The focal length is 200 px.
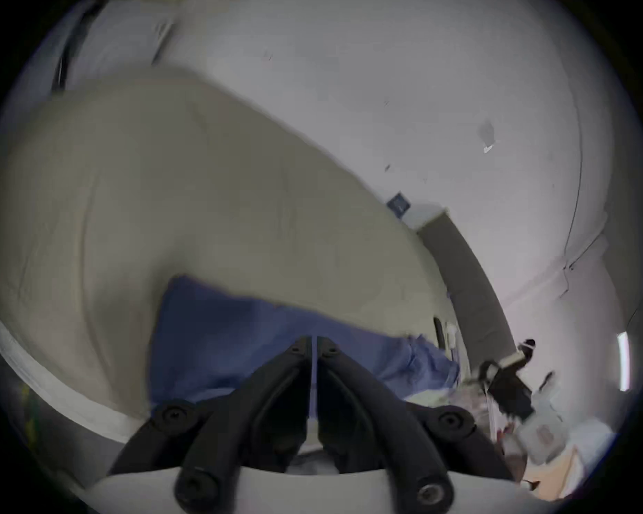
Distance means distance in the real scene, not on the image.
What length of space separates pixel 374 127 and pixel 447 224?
869mm

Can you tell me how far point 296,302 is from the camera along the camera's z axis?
0.939 feet

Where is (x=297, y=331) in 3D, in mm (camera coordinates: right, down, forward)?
(-32, 98, 248)

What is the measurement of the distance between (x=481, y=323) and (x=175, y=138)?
55.67 inches

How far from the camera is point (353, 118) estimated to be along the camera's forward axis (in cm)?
89.6

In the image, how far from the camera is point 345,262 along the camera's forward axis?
17.63 inches

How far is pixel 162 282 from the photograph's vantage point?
0.527ft

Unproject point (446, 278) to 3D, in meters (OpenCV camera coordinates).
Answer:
(0.799, 0.136, 1.096)

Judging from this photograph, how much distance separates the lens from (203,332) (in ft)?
0.545

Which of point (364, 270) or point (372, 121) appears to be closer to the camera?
point (364, 270)

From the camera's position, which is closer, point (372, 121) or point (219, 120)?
point (219, 120)

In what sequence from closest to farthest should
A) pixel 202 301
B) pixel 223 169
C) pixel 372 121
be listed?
pixel 202 301, pixel 223 169, pixel 372 121

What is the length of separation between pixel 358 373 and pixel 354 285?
36.1 centimetres

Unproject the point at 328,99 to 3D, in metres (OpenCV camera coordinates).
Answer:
(0.039, -0.822, 0.811)

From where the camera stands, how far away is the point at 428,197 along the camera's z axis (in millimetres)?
1312

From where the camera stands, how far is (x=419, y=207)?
1.388 meters

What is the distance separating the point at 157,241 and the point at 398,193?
4.627 feet

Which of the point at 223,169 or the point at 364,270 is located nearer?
the point at 223,169

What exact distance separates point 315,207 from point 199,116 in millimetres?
384

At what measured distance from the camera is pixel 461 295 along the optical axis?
971mm

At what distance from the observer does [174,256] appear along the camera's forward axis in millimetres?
184

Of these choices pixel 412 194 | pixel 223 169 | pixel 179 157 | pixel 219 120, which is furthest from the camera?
pixel 412 194

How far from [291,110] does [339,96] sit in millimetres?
269
